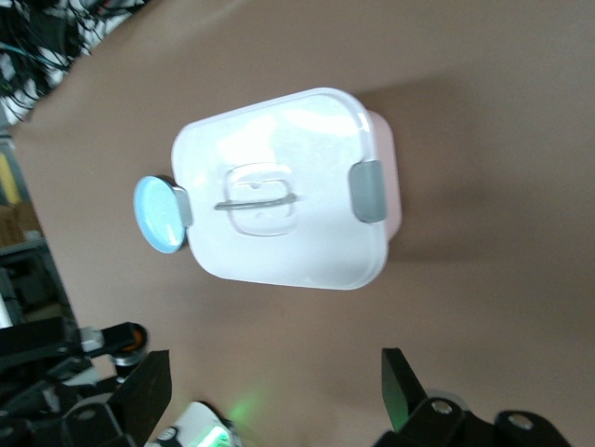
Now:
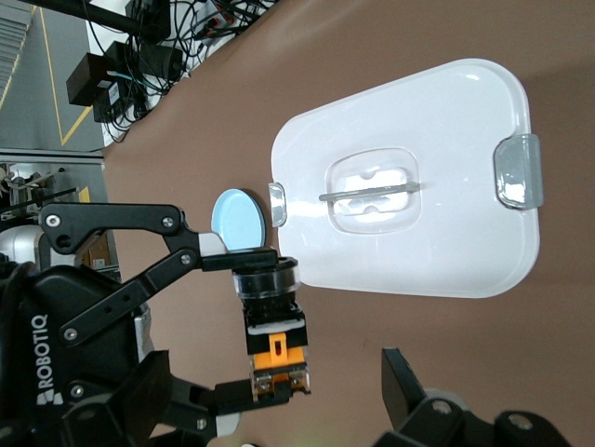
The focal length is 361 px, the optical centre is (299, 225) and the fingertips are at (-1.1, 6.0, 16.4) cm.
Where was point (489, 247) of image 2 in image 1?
[349, 251]
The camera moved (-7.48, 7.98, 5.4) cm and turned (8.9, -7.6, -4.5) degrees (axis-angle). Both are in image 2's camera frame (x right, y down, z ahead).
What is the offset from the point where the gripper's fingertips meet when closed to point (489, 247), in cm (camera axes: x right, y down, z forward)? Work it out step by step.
Match in image 1: (349, 251)
Lens distortion: small
Corrected for the turn = (349, 251) rotated by (-8.9, 7.6, 4.5) degrees = (396, 316)
Shift in x = 396 - 489 = -93 px
Pixels from centre = 396 - 299 = 97 px
Depth = (focal length * move right - pixels from centre * move ahead) / shift = (361 * (-7.48) - 97 * 5.4) / (-93) = (-2700.28 - 523.8) / (-93) = -3224.08 / (-93) = 34.7 cm
Right of the camera ~ 18.5 cm
Down from the camera ~ 2.1 cm
From the fingertips = (right, down, depth) - fingertips = (18.5, 2.1, 34.7) - (-1.1, 6.0, 16.4) = (19.6, -3.9, 18.3) cm
Would the fingertips close on that exact spot? no
